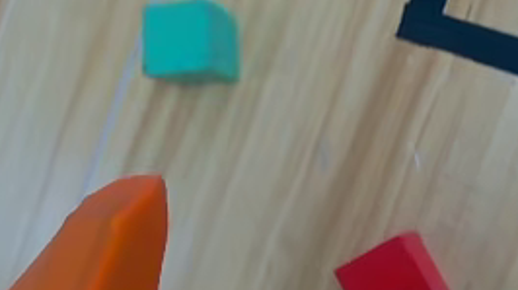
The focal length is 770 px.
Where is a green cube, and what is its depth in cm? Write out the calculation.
Pixel: (189, 45)
Edges: (143, 40), (236, 40)
Apparent span = 236 − 143 = 93 px
Real span ≈ 5.2 cm
Depth = focal length × real span ÷ apparent span = 770 × 5.2 ÷ 93 = 43.1 cm
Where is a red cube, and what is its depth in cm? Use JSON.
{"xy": [394, 283], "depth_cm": 37.5}
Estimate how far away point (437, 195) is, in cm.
41.4
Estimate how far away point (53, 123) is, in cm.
48.5
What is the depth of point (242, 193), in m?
0.45
